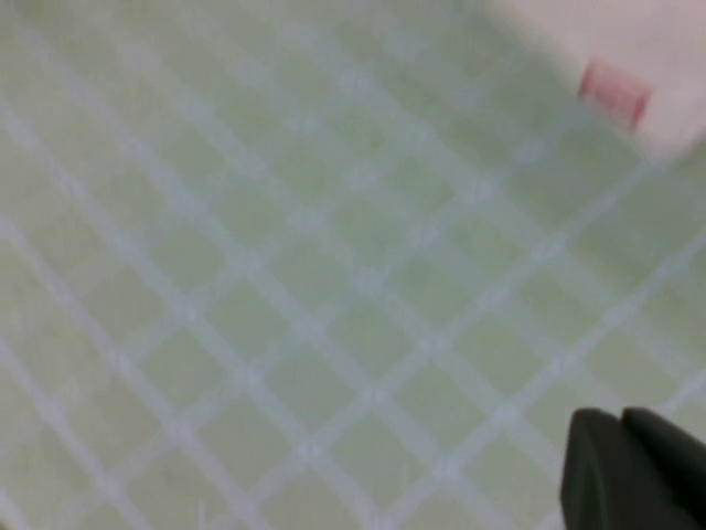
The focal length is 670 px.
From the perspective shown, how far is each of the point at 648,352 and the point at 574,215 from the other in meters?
0.076

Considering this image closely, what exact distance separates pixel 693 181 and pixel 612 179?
42mm

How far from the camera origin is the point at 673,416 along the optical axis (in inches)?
12.31

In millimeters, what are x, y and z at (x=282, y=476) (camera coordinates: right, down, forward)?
(-31, 89, 305)

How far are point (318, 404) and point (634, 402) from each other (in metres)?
0.147

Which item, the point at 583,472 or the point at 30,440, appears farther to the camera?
the point at 30,440

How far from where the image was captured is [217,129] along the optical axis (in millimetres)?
353

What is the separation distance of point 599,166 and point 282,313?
181mm

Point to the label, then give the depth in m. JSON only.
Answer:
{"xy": [612, 93], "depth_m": 0.341}

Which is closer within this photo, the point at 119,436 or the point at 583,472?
the point at 583,472

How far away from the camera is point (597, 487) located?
0.318 feet

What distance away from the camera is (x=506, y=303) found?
328 mm

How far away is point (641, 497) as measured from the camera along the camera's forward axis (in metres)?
0.087

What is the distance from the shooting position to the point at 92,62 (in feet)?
1.188

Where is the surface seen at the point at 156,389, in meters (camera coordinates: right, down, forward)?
(-0.091, 0.052, 0.315)

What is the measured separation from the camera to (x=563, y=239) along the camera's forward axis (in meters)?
0.338

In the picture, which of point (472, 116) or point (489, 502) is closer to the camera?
point (489, 502)

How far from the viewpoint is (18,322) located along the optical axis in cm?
32.2
